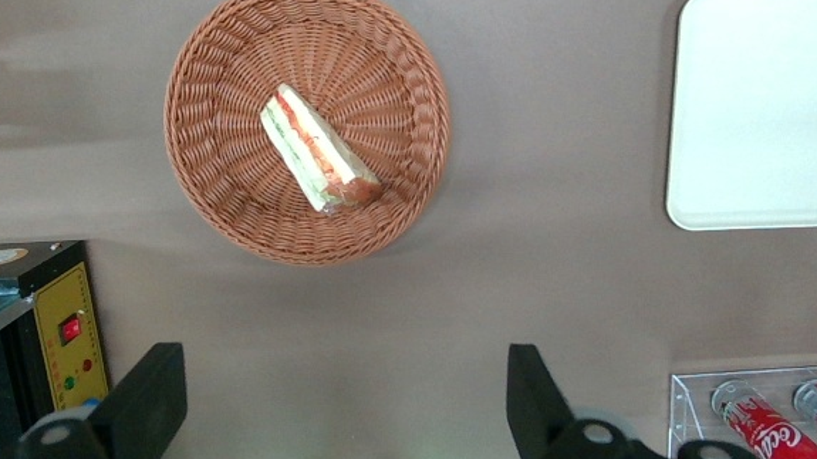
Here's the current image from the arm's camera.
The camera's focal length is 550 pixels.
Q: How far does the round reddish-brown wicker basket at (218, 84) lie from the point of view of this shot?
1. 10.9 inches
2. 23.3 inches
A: 2. 23.3 inches
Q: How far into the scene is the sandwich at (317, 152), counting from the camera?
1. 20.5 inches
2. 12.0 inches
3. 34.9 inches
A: 1. 20.5 inches
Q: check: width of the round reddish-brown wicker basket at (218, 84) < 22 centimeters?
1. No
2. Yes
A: 1. No
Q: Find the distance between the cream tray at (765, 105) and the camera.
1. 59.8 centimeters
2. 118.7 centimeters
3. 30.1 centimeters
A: 1. 59.8 centimeters
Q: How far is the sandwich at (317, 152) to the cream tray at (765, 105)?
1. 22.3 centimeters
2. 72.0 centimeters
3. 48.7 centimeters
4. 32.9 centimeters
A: 3. 48.7 centimeters
